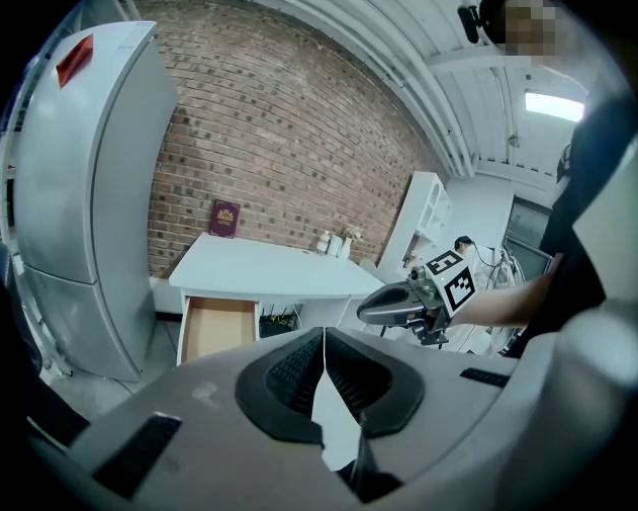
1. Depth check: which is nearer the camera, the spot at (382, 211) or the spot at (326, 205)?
Closer: the spot at (326, 205)
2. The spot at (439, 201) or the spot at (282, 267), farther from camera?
the spot at (439, 201)
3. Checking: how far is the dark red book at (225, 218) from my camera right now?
Somewhere near 84.3 centimetres.
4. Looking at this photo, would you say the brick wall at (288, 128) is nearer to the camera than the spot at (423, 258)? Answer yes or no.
yes
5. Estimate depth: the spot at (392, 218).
Depth: 165.0 centimetres.
